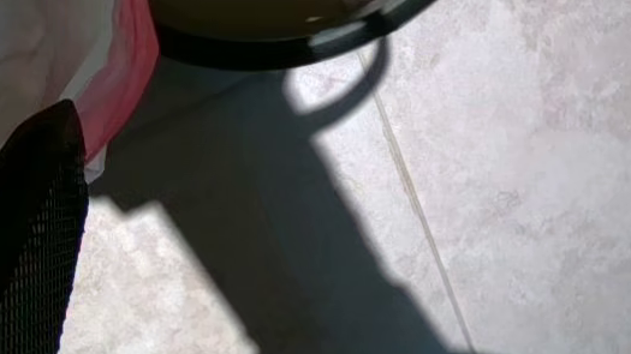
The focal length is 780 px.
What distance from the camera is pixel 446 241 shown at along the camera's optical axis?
435mm

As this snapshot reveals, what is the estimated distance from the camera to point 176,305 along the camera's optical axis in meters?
0.403

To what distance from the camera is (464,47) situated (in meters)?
0.391

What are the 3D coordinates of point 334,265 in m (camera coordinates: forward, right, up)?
(0.420, 0.010, -0.048)

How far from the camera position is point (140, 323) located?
402 millimetres

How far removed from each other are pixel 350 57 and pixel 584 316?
0.239 m

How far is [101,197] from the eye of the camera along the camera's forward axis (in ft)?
1.230

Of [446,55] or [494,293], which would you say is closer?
[446,55]

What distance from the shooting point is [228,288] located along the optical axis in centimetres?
40.8

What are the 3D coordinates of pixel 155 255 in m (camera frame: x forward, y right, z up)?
(0.389, -0.080, -0.039)

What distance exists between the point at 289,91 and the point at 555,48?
146 mm

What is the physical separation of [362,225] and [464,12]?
122 mm

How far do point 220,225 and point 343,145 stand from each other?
0.073 meters

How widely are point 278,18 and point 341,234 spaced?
0.401ft

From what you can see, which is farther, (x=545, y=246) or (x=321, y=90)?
(x=545, y=246)

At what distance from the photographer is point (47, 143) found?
0.103 metres

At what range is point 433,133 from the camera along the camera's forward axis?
406 mm

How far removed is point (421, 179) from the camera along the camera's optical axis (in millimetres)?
414

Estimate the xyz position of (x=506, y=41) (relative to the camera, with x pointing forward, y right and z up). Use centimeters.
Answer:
(39.6, 9.8, 7.0)

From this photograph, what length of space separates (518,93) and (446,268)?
107 millimetres
